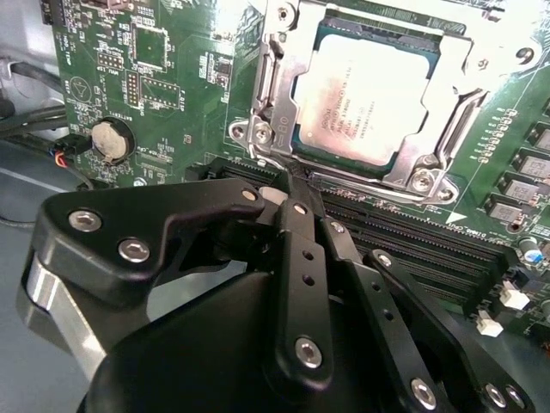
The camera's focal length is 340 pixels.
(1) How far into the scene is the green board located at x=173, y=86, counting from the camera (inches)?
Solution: It's roughly 6.0 in from the lens.
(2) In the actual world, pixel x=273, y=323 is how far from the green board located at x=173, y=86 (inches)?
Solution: The distance is about 4.9 in.
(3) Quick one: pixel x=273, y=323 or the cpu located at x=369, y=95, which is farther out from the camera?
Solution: The cpu located at x=369, y=95 is deeper.
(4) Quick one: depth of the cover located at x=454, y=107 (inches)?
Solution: 4.8 in or so.
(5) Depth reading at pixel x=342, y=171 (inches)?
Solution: It's 5.7 in away.
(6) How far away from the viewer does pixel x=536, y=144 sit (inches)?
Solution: The camera is 4.7 in from pixel x=536, y=144.
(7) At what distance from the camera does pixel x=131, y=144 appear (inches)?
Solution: Estimated at 6.8 in.
